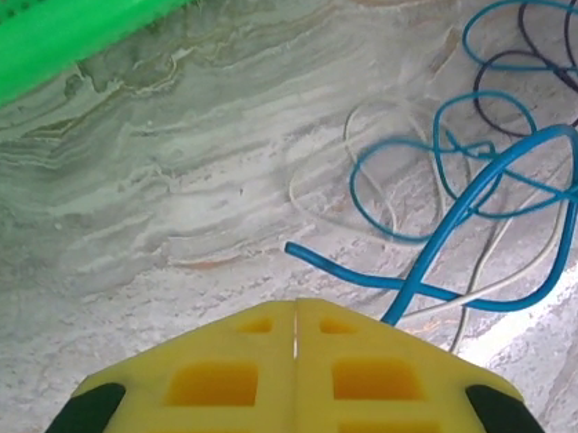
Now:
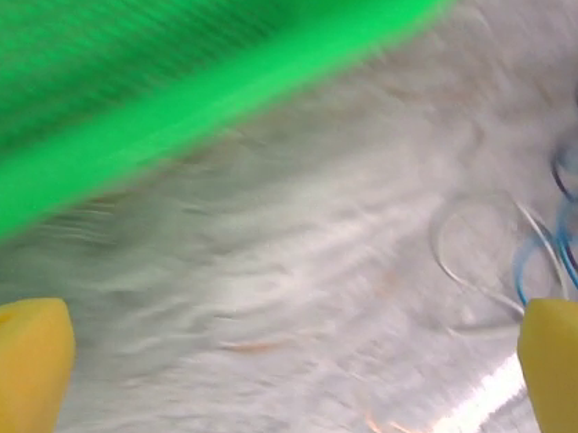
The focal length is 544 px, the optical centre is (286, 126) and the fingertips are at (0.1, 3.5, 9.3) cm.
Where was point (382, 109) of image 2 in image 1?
[341, 14]
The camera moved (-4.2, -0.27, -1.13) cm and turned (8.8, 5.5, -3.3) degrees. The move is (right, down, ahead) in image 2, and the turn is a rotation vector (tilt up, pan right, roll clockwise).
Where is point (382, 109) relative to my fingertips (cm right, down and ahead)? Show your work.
Same point in image 1: (341, 14)
Lens distortion: small
With the camera's turn undone = (341, 14) rotated by (-8.8, -5.5, 3.3) degrees = (292, 101)
Parallax in x = 292 - 382 = -90 px
Pixels from centre = 292 - 286 = 6 px
Depth = (focal length · move right - pixels from centre · move ahead) / parallax = (544 · (-4.2) - 6 · (-1.13)) / (-90) = (-2284.8 - (-6.78)) / (-90) = -2278.02 / (-90) = 25.3 cm
Right of the camera = (x - centre x) · depth / focal length = (382 - 286) · 25.3 / 544 = 4.5 cm
Down from the camera = (y - centre y) · depth / focal length = (109 - 126) · 25.3 / 544 = -0.8 cm
From the fingertips = (right, down, depth) - fingertips = (4.5, -0.8, 25.3) - (0.1, 3.5, 9.3) = (4.4, -4.3, 16.0) cm
Is that point where the fingertips would close? no
